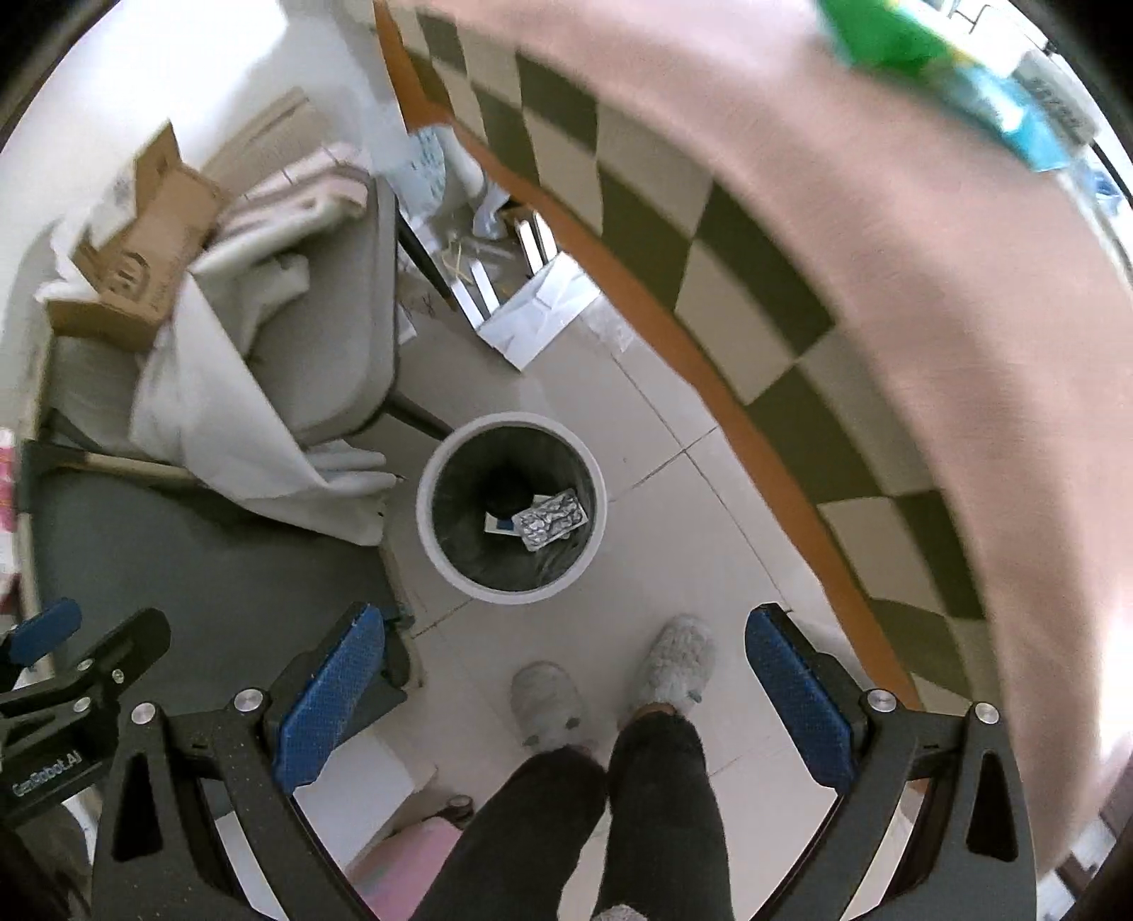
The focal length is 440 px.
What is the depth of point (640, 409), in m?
0.808
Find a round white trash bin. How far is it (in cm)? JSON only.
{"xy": [489, 567], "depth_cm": 62.5}
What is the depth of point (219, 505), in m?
0.457
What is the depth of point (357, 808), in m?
0.531
